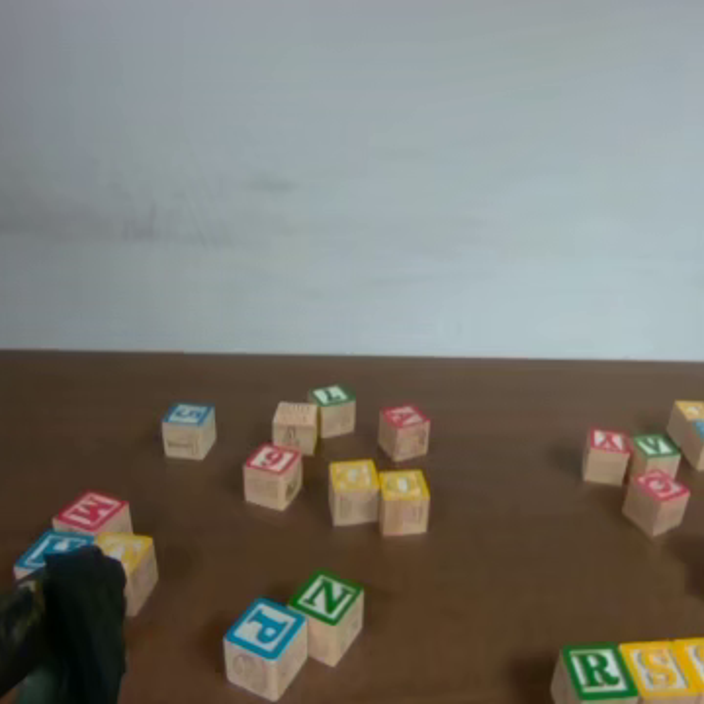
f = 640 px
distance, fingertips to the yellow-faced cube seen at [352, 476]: 33.9 cm
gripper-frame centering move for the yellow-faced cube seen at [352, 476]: Left by 5.4 cm, then down by 18.9 cm
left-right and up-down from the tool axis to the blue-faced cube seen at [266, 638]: Left by 8.0 cm, then down by 18.6 cm
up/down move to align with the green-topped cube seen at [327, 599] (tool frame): Down by 18.8 cm
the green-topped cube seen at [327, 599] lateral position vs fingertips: Left by 5.5 cm
